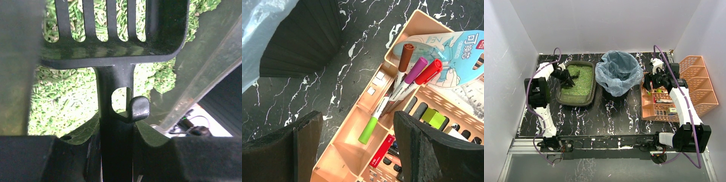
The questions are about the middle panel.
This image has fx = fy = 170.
[request] camera to the blue-labelled pack @ (456, 56) distance pls
Answer in a sentence.
[reply] It's about 205 millimetres away.
[request] Determine whether the spot at pixel (247, 41) is positioned at a distance of less than 100 millimetres from the camera.
[reply] yes
[request] Need depth of the spot at pixel (403, 42) from the camera. Tell me briefly.
[reply] Roughly 274 millimetres.
[request] Check whether the spot at pixel (443, 155) lies at a greater depth than the spot at pixel (267, 111).
[reply] no
[request] Estimate the distance between the camera and the spot at pixel (453, 126). Answer in a sentence.
[reply] I'd estimate 315 millimetres.
[request] Find the distance between the spot at pixel (353, 65) and the camera. Tell me briefly.
[reply] 325 millimetres or so.
